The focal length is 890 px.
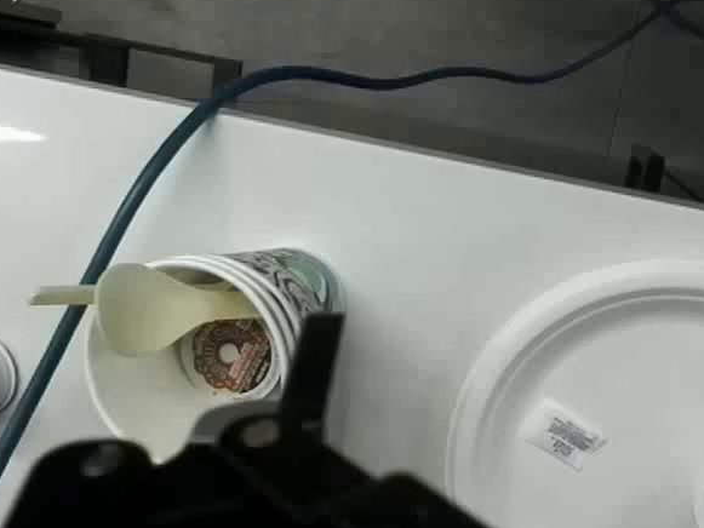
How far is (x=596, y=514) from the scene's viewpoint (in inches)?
18.59

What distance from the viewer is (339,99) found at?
1.432 metres

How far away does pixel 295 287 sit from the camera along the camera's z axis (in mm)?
404

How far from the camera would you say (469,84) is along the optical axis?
1.373 m

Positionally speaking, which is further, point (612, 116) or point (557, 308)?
point (612, 116)

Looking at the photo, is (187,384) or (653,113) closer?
(187,384)

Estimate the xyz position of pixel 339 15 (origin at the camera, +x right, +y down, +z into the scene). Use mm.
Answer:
(-18, -395, 1405)

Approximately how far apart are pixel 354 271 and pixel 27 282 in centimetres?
20.2

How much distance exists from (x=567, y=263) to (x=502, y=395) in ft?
0.254

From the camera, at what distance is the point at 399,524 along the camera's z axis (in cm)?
9.1

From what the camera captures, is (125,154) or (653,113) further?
(653,113)

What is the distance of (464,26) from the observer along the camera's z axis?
1357 mm

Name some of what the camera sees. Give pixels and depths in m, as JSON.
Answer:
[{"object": "plate", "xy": [662, 400], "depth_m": 0.452}]

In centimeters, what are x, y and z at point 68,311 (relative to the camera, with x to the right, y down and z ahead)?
(-15.3, 2.6, 49.5)

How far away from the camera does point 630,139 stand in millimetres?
1327

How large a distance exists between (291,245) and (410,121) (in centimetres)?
94.8

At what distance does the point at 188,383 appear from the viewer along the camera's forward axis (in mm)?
441

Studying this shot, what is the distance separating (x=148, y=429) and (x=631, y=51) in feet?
3.630
